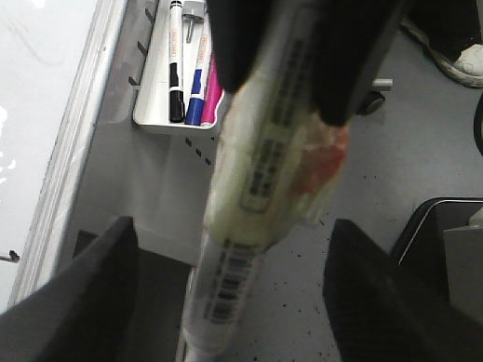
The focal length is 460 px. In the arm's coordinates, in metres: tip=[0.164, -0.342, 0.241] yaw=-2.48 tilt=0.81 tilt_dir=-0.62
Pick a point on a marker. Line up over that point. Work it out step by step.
Marker: at (177, 89)
Going straight down, the gripper lands at: (231, 250)
Offset right in the picture ≈ -0.129 m
Offset up in the picture ≈ 0.193 m
Picture right, in the arm's axes = (cos(yaw), sin(yaw)) = (cos(-2.48), sin(-2.48)) = (-0.789, -0.614)
Picture up, in the arm's axes = (-sin(yaw), cos(yaw)) = (0.614, -0.789)
Move = offset right × picture right + offset up × picture up = -0.129 × (-0.789, -0.614) + 0.193 × (0.614, -0.789) = (0.220, -0.073) m
Goal = tip + move = (0.164, -0.342) + (0.220, -0.073) = (0.384, -0.415) m
Distance to move = √(0.220² + (-0.073)²) = 0.232 m
Lined up already (within 0.02 m)? 0.232 ≥ 0.02, so no
